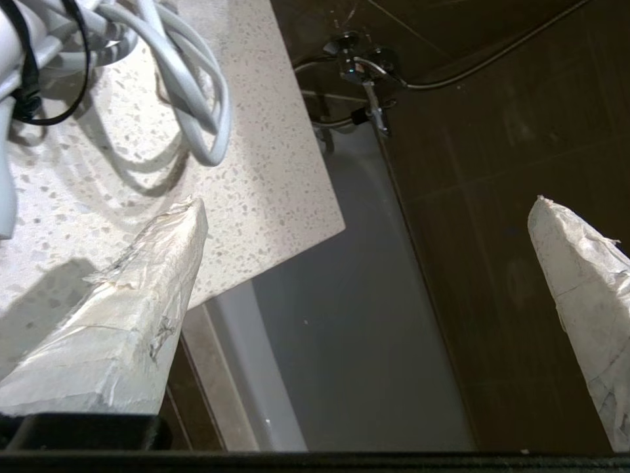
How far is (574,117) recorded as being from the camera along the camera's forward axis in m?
0.983

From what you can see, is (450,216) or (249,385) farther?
(450,216)

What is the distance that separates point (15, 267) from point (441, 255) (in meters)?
1.154

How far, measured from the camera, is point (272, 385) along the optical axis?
0.578 meters

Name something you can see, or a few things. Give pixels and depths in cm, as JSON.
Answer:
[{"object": "speckled countertop", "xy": [255, 170], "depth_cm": 28.0}]

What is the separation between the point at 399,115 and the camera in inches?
46.13

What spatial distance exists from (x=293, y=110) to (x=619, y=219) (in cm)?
99.2

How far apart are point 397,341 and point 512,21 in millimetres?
781

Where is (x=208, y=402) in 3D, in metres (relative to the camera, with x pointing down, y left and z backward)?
(0.201, 0.129, -0.520)

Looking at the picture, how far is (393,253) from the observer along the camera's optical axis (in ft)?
3.709

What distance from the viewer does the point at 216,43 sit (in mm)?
257

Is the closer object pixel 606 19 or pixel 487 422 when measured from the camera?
pixel 606 19

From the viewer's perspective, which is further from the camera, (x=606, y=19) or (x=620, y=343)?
(x=606, y=19)

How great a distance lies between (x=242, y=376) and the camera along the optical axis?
545 mm

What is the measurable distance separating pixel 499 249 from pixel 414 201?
0.875 ft

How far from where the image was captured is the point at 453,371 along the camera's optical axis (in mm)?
1259

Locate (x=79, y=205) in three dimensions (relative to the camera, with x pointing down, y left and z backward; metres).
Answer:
(-0.012, 0.096, -0.176)

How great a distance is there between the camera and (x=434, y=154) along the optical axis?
1159 millimetres
